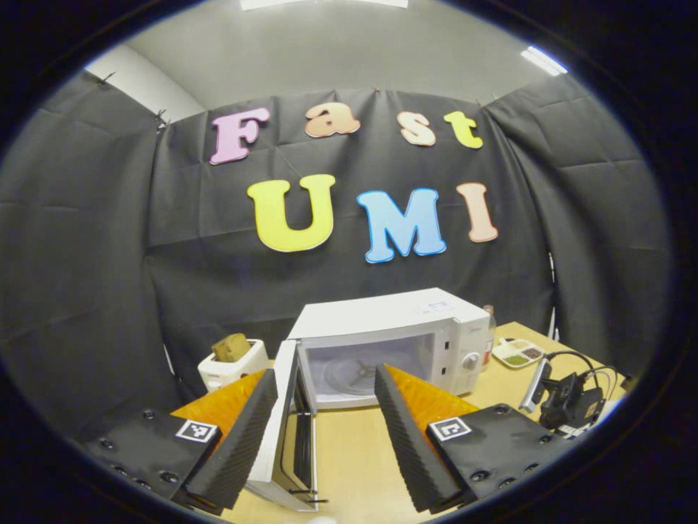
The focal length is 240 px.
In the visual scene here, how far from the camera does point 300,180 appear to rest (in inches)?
34.33

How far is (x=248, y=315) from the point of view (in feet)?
2.60

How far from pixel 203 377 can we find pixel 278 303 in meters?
0.43

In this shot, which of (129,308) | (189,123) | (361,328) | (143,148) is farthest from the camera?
(189,123)

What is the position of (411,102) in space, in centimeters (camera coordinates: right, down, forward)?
(37.6, -98.6, 96.3)

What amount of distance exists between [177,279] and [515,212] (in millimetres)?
1582

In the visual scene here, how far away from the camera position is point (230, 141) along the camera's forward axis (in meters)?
0.84

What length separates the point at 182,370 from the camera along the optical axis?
72.9cm

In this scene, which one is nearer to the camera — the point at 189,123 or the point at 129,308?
the point at 129,308

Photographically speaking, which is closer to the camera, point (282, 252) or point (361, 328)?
point (361, 328)

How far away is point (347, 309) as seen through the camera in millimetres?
617

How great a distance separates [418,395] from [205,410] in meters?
0.11

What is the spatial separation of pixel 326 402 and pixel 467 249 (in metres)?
0.86

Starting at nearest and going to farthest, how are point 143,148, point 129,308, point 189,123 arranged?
point 129,308, point 143,148, point 189,123

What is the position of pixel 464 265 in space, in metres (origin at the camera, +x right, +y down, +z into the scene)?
(0.512, 0.014, 0.934)

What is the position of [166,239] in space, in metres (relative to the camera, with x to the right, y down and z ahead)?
(-0.719, -0.105, 0.710)

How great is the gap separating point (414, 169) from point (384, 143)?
194 mm

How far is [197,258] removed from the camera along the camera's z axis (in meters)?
0.75

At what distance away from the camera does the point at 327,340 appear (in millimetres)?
428

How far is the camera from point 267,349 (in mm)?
804

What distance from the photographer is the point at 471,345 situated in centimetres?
43.2

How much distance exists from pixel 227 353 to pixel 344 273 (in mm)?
527
